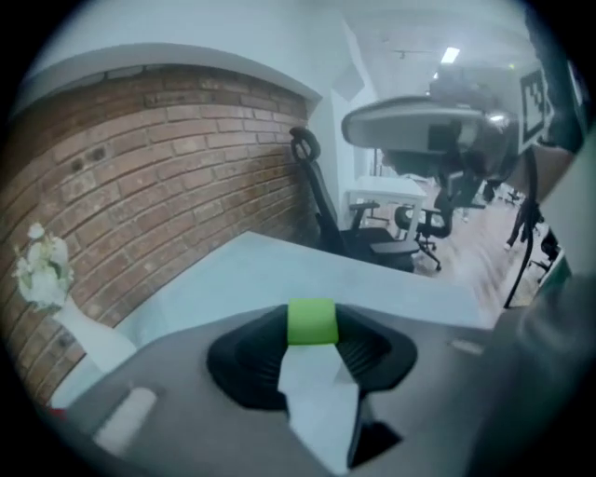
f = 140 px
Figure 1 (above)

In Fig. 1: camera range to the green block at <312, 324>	84 millimetres
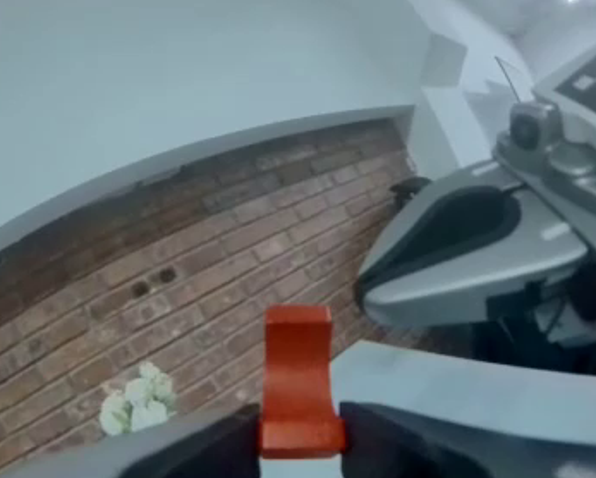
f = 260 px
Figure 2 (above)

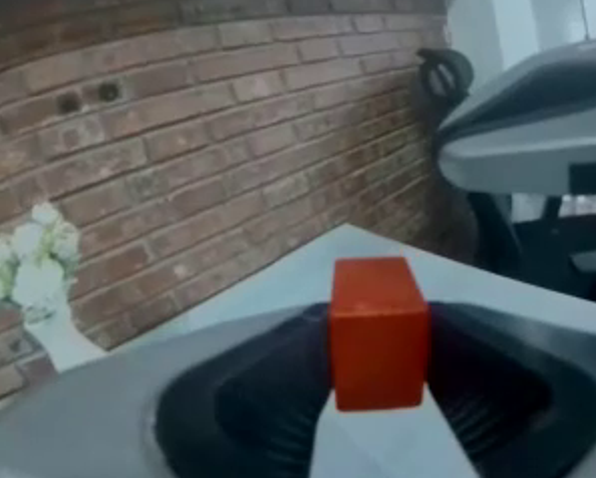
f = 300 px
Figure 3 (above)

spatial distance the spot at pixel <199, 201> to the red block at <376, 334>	559 millimetres
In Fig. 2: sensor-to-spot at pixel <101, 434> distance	411 millimetres
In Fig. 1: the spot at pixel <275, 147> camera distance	656 millimetres
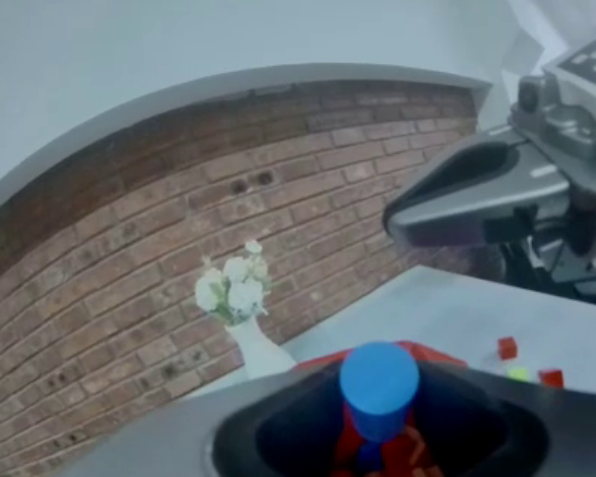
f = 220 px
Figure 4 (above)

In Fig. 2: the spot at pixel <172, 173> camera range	633 millimetres
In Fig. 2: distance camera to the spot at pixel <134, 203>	574 millimetres
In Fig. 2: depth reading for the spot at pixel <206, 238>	642 millimetres
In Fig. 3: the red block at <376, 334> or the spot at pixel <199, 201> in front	the red block at <376, 334>
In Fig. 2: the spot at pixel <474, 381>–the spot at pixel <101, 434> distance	837 millimetres
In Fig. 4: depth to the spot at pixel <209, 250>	591 millimetres
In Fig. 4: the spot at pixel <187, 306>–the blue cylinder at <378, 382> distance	608 millimetres
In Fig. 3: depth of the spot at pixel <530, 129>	96 millimetres
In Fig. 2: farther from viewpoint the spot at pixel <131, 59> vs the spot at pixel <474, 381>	the spot at pixel <131, 59>
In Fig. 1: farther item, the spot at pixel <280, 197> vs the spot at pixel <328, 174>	the spot at pixel <328, 174>
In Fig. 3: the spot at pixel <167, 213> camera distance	588 millimetres
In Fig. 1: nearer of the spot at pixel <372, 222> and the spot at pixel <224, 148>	the spot at pixel <224, 148>
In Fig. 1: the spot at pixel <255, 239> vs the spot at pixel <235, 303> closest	the spot at pixel <235, 303>
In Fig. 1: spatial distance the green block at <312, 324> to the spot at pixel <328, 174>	1013 millimetres
